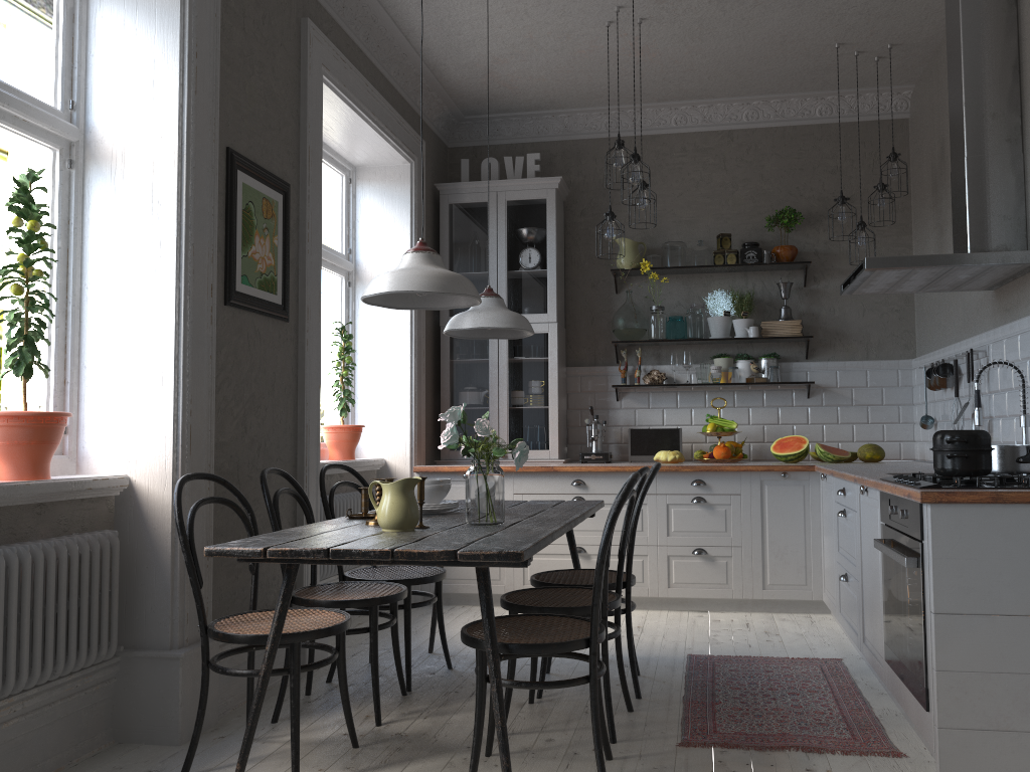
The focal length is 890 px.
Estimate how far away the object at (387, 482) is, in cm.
299.2
